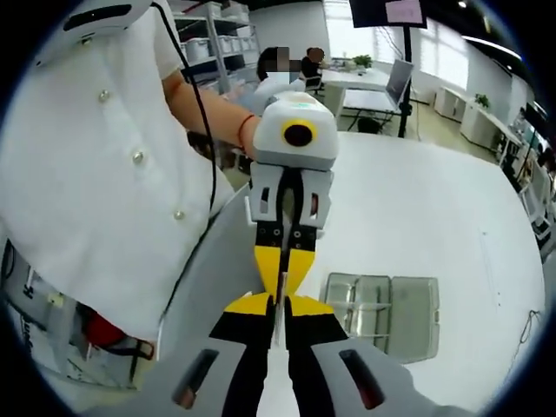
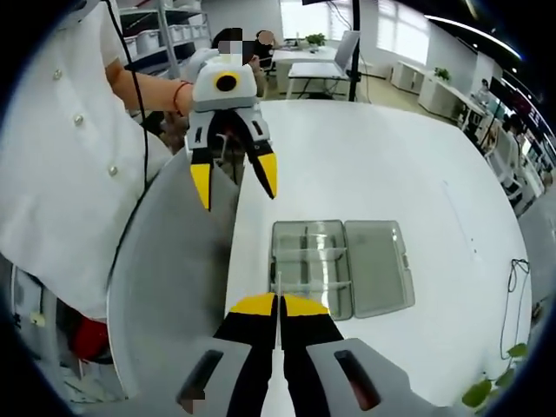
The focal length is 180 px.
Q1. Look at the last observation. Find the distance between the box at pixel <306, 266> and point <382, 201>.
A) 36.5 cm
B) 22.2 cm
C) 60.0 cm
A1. B)

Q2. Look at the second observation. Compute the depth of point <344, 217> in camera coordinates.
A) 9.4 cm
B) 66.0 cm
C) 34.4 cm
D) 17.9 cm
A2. C)

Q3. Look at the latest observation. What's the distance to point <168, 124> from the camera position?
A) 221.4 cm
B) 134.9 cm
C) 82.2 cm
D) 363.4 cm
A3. C)

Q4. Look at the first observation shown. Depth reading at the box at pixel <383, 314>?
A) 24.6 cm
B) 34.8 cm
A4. A)

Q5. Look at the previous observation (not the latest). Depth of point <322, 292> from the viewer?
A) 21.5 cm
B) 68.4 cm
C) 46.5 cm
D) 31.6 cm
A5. D)

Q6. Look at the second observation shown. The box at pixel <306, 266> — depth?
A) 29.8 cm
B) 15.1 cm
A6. A)

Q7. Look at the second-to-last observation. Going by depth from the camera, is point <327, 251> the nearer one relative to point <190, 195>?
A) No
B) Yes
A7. A)

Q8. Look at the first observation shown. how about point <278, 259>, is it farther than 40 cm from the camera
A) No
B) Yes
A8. A)

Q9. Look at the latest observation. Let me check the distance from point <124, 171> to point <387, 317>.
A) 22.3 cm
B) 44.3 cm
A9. B)

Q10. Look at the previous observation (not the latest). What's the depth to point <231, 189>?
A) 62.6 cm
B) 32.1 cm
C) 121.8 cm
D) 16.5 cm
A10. B)

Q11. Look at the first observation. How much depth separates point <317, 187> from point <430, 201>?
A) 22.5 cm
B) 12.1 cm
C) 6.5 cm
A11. A)

